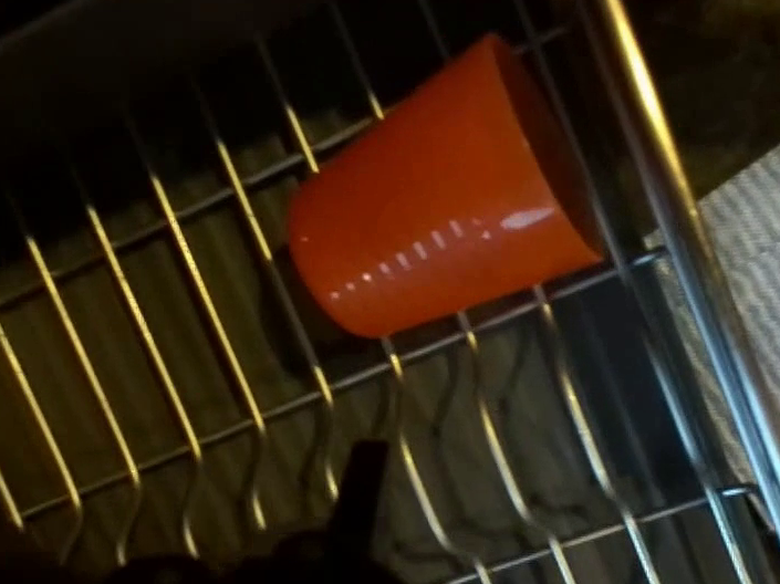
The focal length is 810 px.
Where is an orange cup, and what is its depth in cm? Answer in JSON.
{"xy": [440, 216], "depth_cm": 23.3}
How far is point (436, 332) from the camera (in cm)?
31.0
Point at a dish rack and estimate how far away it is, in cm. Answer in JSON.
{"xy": [76, 371], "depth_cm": 33.7}
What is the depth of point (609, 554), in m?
0.315
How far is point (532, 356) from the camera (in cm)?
30.7
